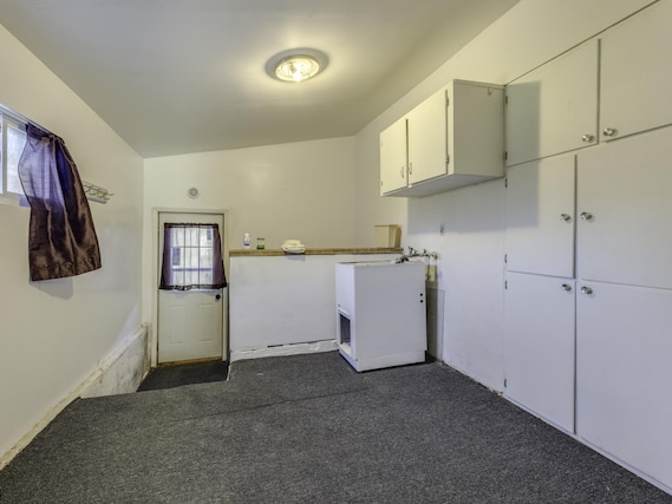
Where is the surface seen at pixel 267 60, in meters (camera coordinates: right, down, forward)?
(-0.50, -1.41, 2.44)

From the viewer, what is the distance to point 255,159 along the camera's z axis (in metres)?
4.85

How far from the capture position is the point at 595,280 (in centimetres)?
180

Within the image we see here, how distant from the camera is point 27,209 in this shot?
201 cm

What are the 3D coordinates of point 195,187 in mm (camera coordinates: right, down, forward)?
(-1976, -912, 4667)

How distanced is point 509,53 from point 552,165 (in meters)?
0.93

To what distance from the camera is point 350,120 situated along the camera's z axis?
4343 millimetres

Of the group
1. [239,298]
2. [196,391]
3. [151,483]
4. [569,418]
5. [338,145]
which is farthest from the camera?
[338,145]

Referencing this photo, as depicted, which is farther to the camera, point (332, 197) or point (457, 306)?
point (332, 197)

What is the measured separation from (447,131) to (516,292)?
1.23m

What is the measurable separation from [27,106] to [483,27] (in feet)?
10.2

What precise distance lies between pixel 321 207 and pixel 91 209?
115 inches

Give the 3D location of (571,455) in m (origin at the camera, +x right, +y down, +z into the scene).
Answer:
(1.27, 1.10, 1.78)

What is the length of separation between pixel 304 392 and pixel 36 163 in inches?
91.6

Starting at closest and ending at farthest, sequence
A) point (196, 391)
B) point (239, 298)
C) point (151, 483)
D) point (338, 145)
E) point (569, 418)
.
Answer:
1. point (151, 483)
2. point (569, 418)
3. point (196, 391)
4. point (239, 298)
5. point (338, 145)

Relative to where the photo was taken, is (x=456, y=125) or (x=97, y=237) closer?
(x=456, y=125)

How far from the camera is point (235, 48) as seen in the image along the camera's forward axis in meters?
2.22

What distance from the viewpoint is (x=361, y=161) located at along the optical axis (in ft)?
15.9

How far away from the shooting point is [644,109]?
5.16 feet

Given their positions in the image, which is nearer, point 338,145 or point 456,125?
point 456,125

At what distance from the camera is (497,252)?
97.9 inches

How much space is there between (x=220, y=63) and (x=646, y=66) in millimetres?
2480

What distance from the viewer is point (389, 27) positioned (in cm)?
229
